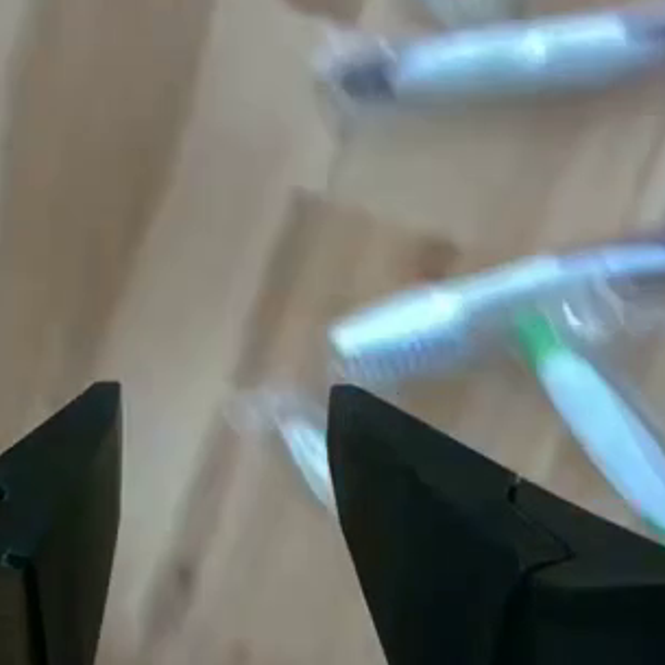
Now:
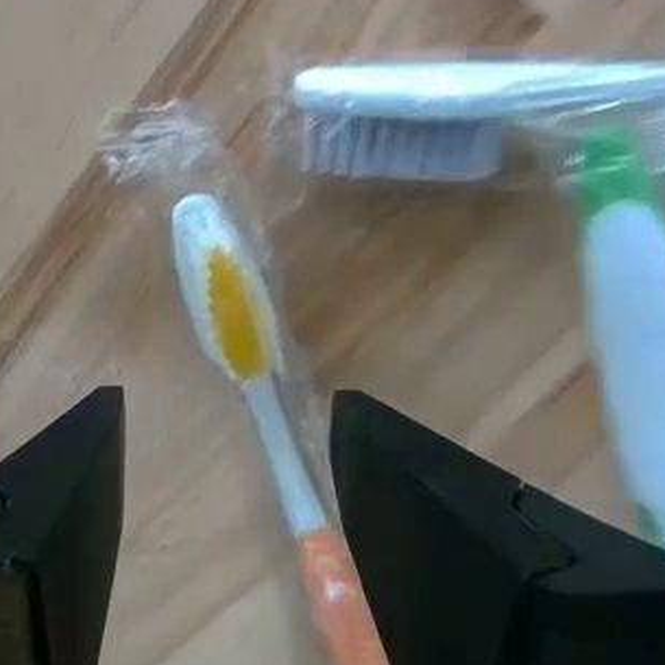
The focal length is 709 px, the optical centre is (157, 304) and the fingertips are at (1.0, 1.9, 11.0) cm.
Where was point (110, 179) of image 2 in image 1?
[232, 433]
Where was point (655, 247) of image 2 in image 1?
[582, 376]
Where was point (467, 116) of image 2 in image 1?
[445, 324]
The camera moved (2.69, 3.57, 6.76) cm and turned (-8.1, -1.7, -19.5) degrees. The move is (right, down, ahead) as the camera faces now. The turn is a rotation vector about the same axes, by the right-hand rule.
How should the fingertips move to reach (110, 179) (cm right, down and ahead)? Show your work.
In image 1: (232, 433)
Lens distortion: small
With the camera's turn undone = (232, 433) rotated by (8.1, 1.7, 19.5) degrees = (221, 354)
Shift in y = 354 - 179 = 175 px
Pixels from centre = 354 - 304 = 50 px
Depth = (focal length * move down - pixels from centre * move ahead) / shift = (709 * 3.57 - 50 * 6.76) / 175 = (2531.13 - 338) / 175 = 2193.13 / 175 = 12.5 cm
Right of the camera = (x - centre x) * depth / focal length = (110 - 157) * 12.5 / 709 = -0.8 cm
Down from the camera = (y - centre y) * depth / focal length = (179 - 304) * 12.5 / 709 = -2.2 cm
From the fingertips = (right, down, depth) - fingertips = (-0.8, -2.2, 12.5) - (1.0, 1.9, 11.0) = (-1.8, -4.1, 1.5) cm
Is that point where the fingertips would close? no
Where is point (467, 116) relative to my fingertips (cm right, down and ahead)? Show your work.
In image 1: (445, 324)
Lens distortion: small
With the camera's turn undone = (445, 324) rotated by (8.1, 1.7, 19.5) degrees = (462, 325)
Shift in y = 325 - 116 = 209 px
Pixels from centre = 325 - 304 = 21 px
Depth = (focal length * move down - pixels from centre * move ahead) / shift = (709 * 3.57 - 21 * 6.76) / 209 = (2531.13 - 141.96) / 209 = 2389.17 / 209 = 11.4 cm
Right of the camera = (x - centre x) * depth / focal length = (467 - 157) * 11.4 / 709 = 5.0 cm
Down from the camera = (y - centre y) * depth / focal length = (116 - 304) * 11.4 / 709 = -3.0 cm
From the fingertips = (right, down, depth) - fingertips = (5.0, -3.0, 11.4) - (1.0, 1.9, 11.0) = (4.0, -4.9, 0.4) cm
Is that point where the fingertips would close? no
